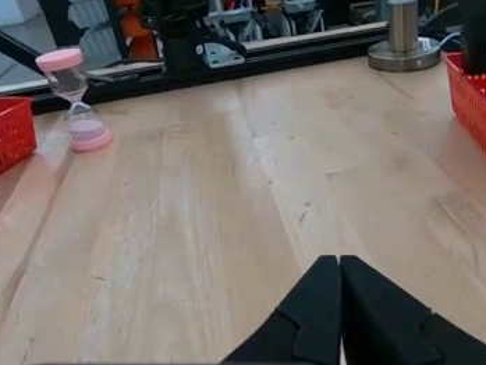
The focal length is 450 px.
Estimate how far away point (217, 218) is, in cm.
35.1
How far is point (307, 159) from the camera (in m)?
0.414
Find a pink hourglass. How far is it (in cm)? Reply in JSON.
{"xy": [60, 63], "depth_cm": 44.2}
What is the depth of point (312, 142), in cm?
44.0
